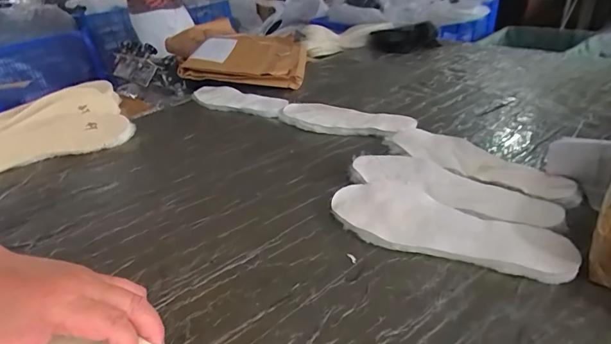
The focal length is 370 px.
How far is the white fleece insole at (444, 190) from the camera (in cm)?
49.2
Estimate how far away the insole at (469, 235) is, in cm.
42.8
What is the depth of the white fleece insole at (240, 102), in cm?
84.2
